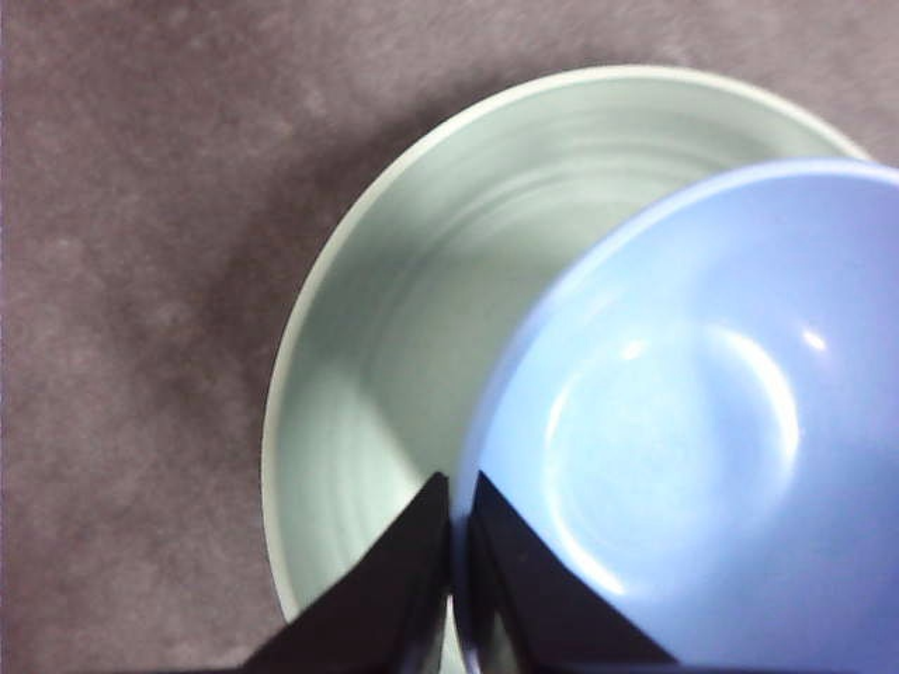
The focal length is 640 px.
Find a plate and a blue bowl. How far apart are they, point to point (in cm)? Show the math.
Plate: pixel (423, 281), depth ≈ 17.7 cm
Blue bowl: pixel (688, 417), depth ≈ 16.6 cm
Offset in the image plane ≈ 7.9 cm
Depth offset = 17.7 − 16.6 = 1.1 cm
Distance = √(offset in the image plane² + depth offset²) = √(7.9² + 1.1²) = 8.0 cm
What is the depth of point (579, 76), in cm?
16.3
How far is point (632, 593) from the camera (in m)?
0.161
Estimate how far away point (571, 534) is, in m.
0.162
